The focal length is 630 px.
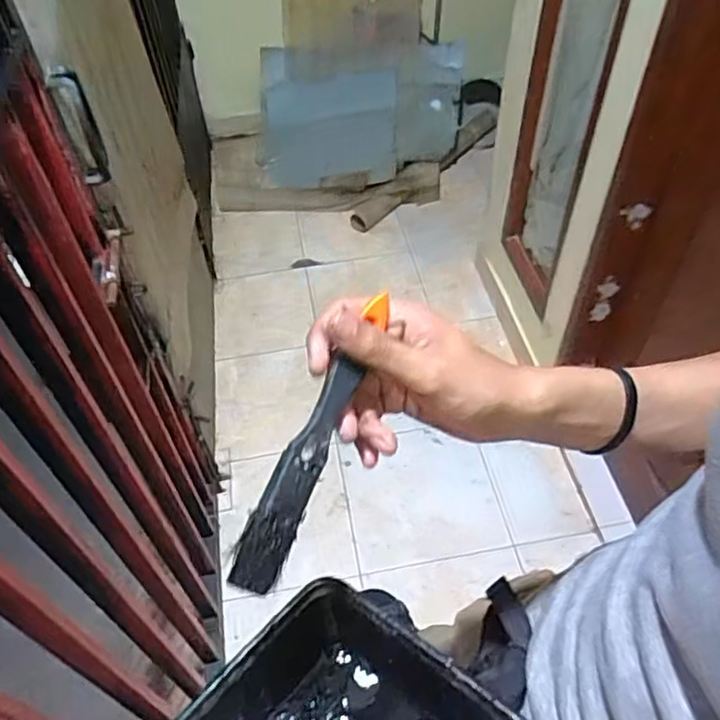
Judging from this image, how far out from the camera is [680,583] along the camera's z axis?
329 millimetres

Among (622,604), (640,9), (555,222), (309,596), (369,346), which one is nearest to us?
(369,346)

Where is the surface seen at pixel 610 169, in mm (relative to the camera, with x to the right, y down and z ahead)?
(568, -432, 1421)

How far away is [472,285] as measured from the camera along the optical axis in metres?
2.426

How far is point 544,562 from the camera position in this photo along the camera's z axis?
5.363 ft

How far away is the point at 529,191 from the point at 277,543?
6.049 ft

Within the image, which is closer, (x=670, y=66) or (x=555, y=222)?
(x=670, y=66)

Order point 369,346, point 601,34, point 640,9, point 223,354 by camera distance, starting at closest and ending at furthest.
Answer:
point 369,346
point 640,9
point 601,34
point 223,354

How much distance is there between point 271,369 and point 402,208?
1058 millimetres

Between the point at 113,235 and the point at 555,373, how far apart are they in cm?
91.3

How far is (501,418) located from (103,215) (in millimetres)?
928

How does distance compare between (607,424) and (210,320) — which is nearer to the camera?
(607,424)

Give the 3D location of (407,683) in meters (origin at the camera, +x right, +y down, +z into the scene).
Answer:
(0.033, 0.222, 0.431)

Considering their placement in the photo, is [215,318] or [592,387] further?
[215,318]

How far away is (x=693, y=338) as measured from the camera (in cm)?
134.3

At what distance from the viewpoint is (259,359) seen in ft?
7.141

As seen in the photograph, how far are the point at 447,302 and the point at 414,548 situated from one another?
3.356 ft

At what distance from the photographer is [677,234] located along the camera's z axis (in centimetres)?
140.0

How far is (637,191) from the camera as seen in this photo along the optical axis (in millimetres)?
1345

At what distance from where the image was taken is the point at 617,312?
161.8 centimetres

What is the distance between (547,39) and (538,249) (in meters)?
0.614

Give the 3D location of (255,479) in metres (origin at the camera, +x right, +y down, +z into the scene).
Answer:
(-0.297, 0.340, 1.787)

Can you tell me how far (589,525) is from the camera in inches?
67.42
